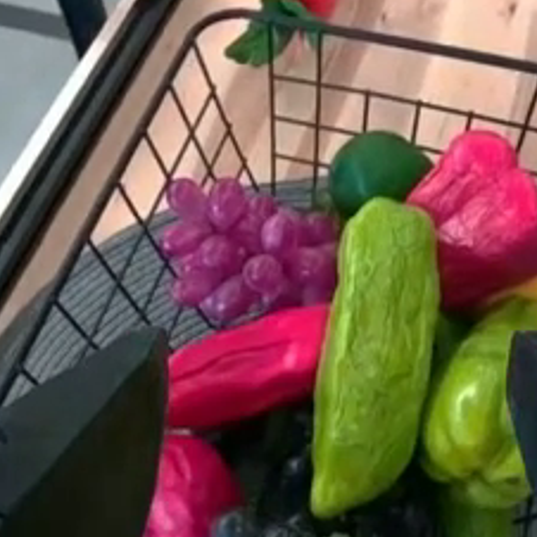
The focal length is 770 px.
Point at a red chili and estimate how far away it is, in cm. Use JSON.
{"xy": [243, 371], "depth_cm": 32.9}
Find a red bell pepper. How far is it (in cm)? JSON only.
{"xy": [502, 241], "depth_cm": 32.2}
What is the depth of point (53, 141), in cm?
46.9
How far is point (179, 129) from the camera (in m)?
0.487
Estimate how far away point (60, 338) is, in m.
0.412
